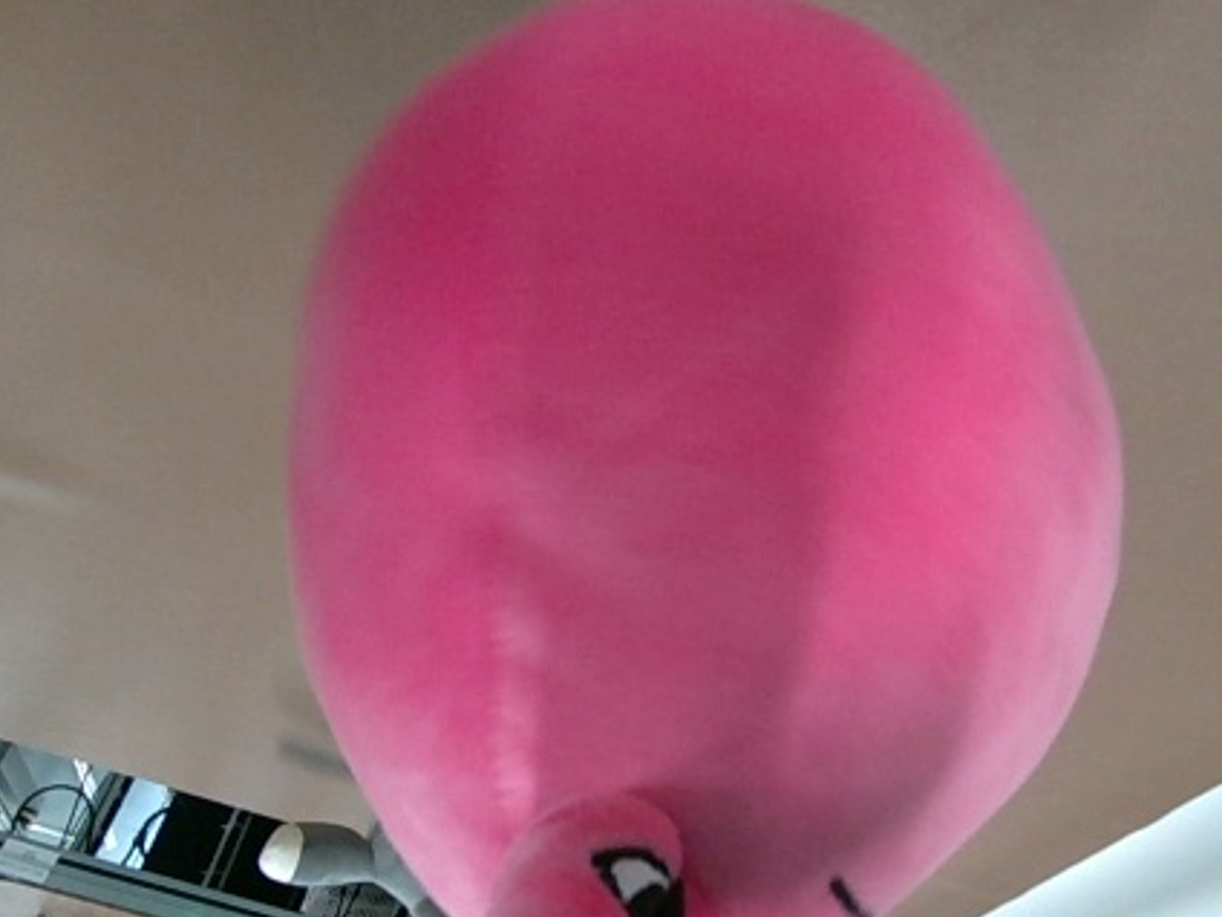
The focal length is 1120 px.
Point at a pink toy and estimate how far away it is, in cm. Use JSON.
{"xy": [704, 439], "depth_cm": 15.4}
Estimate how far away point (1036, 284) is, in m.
0.182
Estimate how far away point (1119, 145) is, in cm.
40.8
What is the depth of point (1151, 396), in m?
0.502
